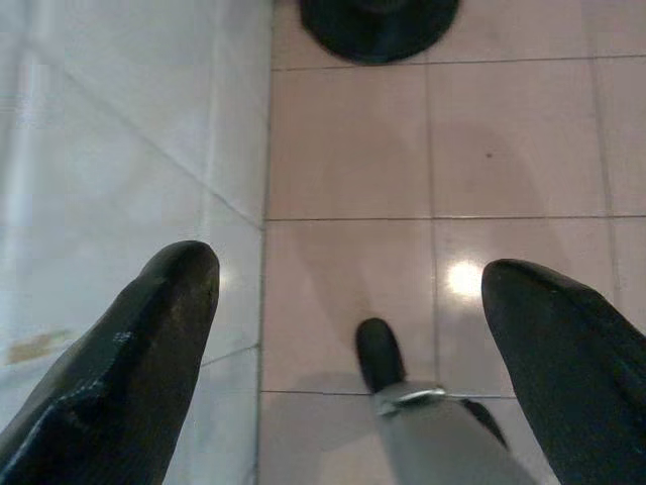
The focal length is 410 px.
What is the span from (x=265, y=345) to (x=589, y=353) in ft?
2.174

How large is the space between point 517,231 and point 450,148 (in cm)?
17.8

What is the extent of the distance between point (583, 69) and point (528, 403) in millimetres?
815

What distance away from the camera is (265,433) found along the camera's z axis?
681mm

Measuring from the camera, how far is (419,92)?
73.0 centimetres

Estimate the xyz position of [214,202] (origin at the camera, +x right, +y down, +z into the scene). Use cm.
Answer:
(-13.4, -4.7, 49.5)

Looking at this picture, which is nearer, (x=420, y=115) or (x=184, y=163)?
(x=184, y=163)

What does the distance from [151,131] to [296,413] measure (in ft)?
1.669

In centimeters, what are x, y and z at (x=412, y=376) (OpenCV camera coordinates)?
(13.8, 21.5, 65.7)

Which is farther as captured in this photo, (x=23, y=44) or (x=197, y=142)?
(x=197, y=142)

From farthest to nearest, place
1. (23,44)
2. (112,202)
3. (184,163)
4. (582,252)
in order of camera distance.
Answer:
(582,252), (184,163), (112,202), (23,44)

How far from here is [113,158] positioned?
0.305 m

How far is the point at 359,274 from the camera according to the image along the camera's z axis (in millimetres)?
687

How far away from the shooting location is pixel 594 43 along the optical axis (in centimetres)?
71.5

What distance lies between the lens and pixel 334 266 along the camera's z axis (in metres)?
0.685

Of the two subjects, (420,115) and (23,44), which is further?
(420,115)

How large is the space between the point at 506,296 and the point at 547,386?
2.2cm

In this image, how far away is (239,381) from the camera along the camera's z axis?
2.013 ft

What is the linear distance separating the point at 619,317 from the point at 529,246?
0.658 meters

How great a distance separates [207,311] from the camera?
9.4 centimetres

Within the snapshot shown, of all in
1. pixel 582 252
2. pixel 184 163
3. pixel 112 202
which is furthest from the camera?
pixel 582 252

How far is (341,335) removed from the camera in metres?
0.680

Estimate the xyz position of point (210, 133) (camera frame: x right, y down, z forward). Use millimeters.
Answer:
(-136, -127, 482)
